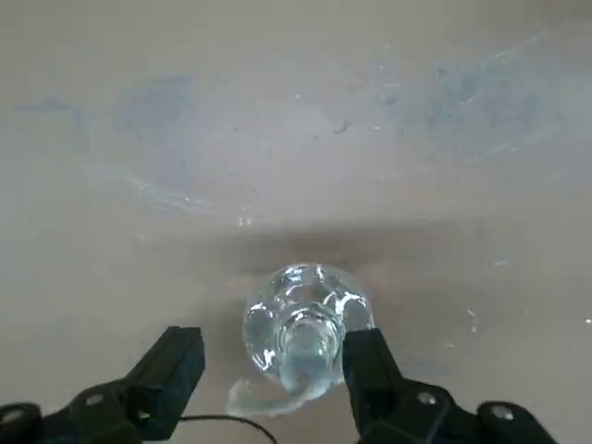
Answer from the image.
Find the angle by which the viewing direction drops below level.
around 86 degrees

